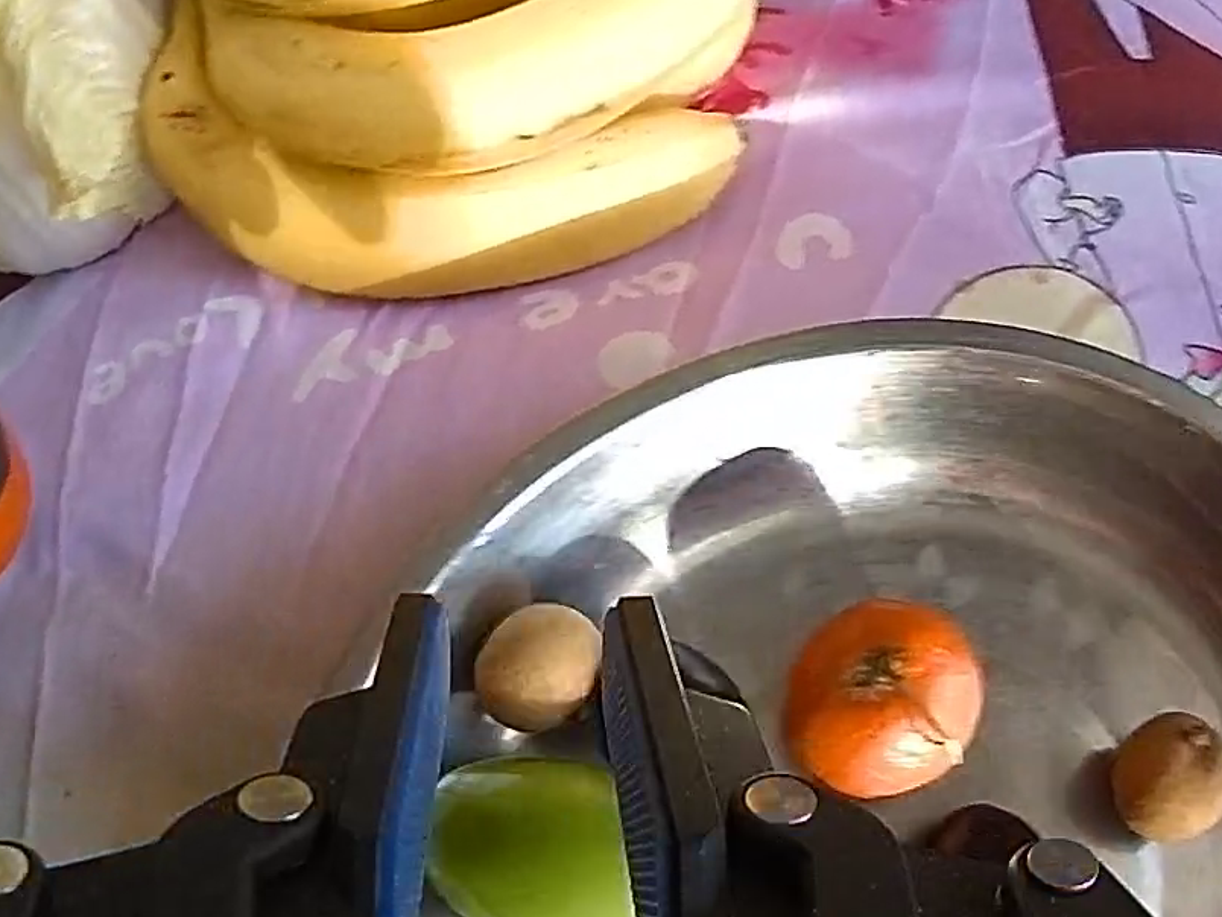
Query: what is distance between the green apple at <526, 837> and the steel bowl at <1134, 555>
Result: Around 140 millimetres.
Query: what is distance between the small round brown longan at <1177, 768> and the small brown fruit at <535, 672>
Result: Around 124 millimetres.
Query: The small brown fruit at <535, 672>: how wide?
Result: Around 20 millimetres.
